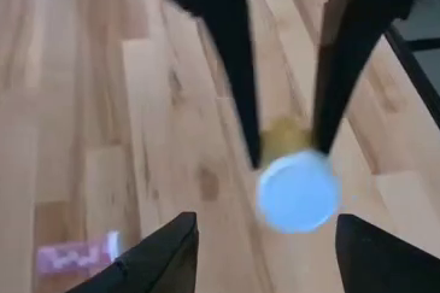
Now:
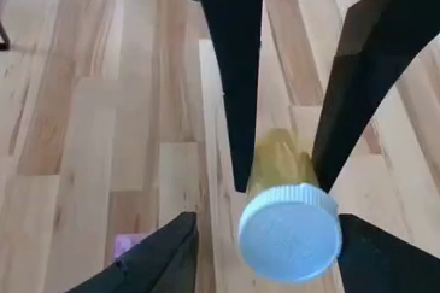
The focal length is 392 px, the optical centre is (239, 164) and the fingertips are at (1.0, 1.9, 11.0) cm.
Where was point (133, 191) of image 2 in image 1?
[58, 201]
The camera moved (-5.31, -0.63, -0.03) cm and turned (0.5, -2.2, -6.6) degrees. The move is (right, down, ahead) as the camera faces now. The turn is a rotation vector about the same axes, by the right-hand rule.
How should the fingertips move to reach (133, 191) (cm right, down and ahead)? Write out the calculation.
In image 1: (58, 201)
Lens distortion: small
Without the rotation = (58, 201) rotated by (-0.5, 2.2, 6.6) degrees = (73, 184)
Shift in x = 73 − 133 = -60 px
Pixels from centre = 73 − 239 = -166 px
Depth = (focal length × move right − pixels from centre × move ahead) ÷ shift = (392 × (-5.31) − (-166) × (-0.03)) ÷ (-60) = (-2081.52 − 4.98) ÷ (-60) = -2086.5 ÷ (-60) = 34.8 cm
Right of the camera = (x − centre x) × depth ÷ focal length = (133 − 239) × 34.8 ÷ 392 = -9.4 cm
Down from the camera = (y − centre y) × depth ÷ focal length = (191 − 164) × 34.8 ÷ 392 = 2.4 cm
From the fingertips = (right, down, depth) − fingertips = (-9.4, 2.4, 34.8) − (1.0, 1.9, 11.0) = (-10.4, 0.5, 23.8) cm
Between the fingers? no
